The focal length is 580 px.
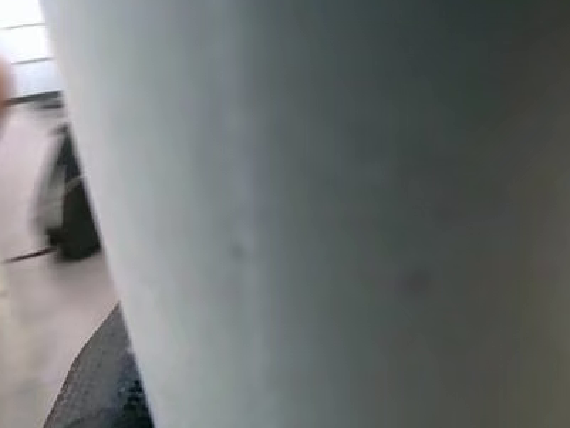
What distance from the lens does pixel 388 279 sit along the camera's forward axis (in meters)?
0.052

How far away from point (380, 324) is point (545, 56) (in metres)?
0.028

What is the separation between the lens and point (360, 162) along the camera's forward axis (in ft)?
0.157

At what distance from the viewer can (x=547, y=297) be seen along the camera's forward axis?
2.09 inches

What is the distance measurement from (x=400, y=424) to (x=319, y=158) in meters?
0.030

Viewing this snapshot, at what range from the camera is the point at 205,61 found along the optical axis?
4.7cm

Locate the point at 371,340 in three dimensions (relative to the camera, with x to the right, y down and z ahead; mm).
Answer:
(8, 12, 56)

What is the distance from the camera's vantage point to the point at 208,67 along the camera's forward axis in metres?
0.047

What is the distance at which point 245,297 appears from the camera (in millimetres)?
56

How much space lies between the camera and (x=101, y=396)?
0.213 ft

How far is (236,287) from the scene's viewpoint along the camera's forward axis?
55 millimetres

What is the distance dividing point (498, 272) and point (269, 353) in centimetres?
2.3

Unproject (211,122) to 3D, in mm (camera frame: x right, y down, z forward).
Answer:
(-6, -8, 49)

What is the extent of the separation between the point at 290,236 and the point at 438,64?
0.064 feet

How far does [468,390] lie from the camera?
0.191 ft

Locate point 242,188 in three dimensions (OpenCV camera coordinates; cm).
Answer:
(-0.4, -0.2, 5.1)
